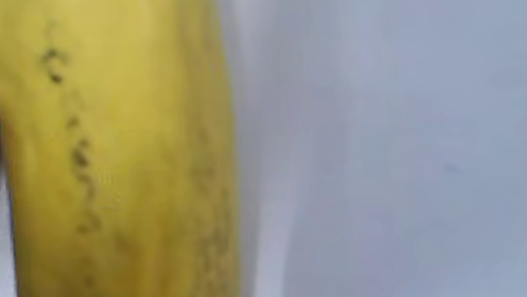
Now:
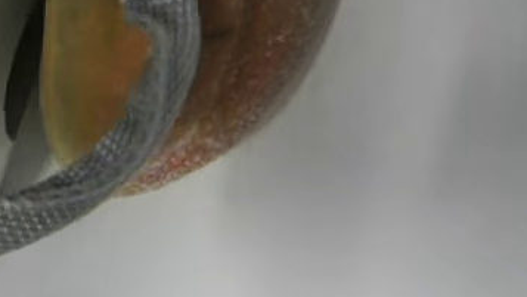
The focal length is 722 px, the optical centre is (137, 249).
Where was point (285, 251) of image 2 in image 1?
out of view
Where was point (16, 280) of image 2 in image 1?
out of view
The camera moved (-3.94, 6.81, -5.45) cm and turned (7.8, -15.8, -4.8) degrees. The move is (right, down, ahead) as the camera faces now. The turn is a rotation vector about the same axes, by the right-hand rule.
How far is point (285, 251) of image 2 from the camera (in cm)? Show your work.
In image 1: out of view, so can't triangulate
Estimated depth ≈ 21.6 cm
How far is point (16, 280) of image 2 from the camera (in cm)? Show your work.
In image 1: out of view, so can't triangulate
Estimated depth ≈ 26.5 cm
